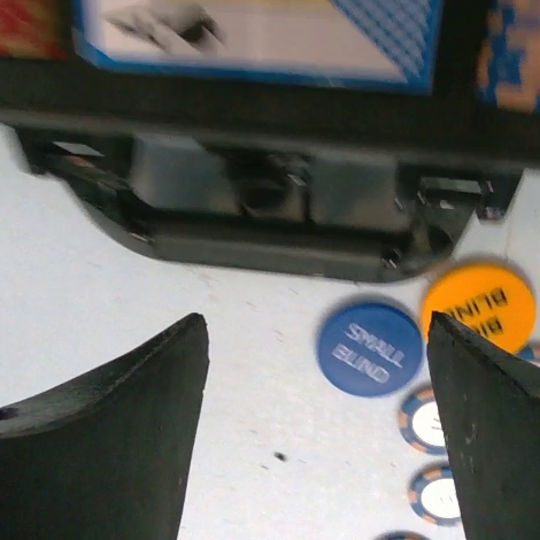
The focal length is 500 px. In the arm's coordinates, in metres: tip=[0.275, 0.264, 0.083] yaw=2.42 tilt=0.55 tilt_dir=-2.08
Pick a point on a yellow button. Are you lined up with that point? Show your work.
Yellow button: at (481, 293)
Going straight down, the gripper lands at: (332, 272)
Gap right in the image ≈ 0.061 m
Gap up in the image ≈ -0.015 m
Image right, in the arm's axes = (cos(yaw), sin(yaw)) = (cos(2.42), sin(2.42)) = (-0.751, 0.661)
Image up, in the arm's axes = (-sin(yaw), cos(yaw)) = (-0.661, -0.751)
Move = gap right × image right + gap up × image up = 0.061 × (-0.751, 0.661) + (-0.015) × (-0.661, -0.751) = (-0.036, 0.052) m
Target = tip + move = (0.275, 0.264) + (-0.036, 0.052) = (0.239, 0.316) m
Length of the move = √((-0.036)² + 0.052²) = 0.063 m
Lined up (within 0.02 m)? 0.063 ≥ 0.02, so no
